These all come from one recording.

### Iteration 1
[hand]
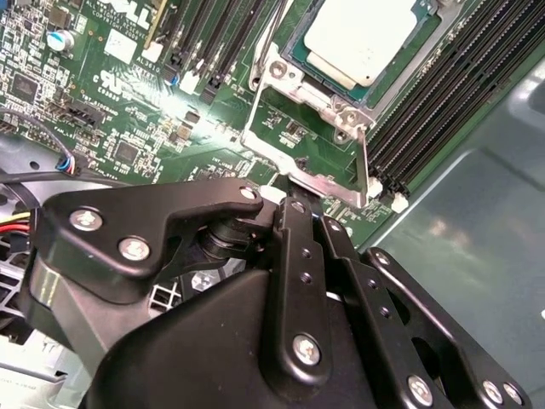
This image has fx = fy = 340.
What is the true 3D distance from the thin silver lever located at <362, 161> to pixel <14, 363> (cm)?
Approximately 21.1 cm.

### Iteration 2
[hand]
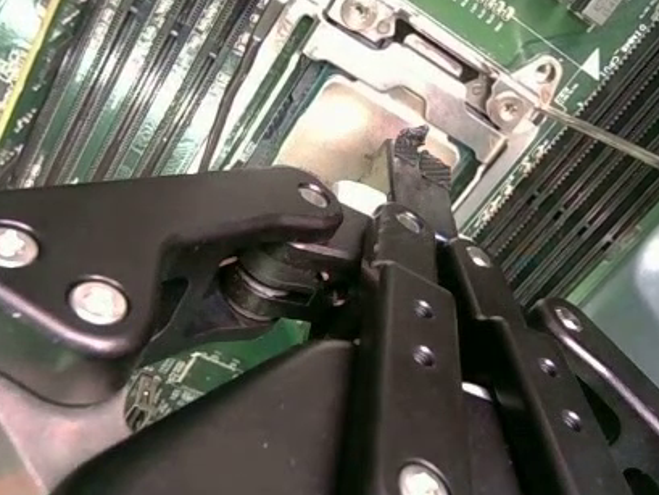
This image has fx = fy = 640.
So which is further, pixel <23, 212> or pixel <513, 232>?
Pixel <513, 232>.
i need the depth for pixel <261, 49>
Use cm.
Approximately 15.6 cm.
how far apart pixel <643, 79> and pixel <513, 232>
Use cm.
Approximately 5.5 cm.
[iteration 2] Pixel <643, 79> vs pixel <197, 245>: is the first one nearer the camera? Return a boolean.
False
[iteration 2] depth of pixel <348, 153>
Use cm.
Approximately 16.5 cm.
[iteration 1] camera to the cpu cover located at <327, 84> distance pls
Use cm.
Approximately 17.4 cm.
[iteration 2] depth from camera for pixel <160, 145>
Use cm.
Approximately 16.8 cm.
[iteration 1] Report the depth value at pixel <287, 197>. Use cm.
Approximately 13.6 cm.
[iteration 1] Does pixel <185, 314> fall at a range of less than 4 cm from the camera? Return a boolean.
False
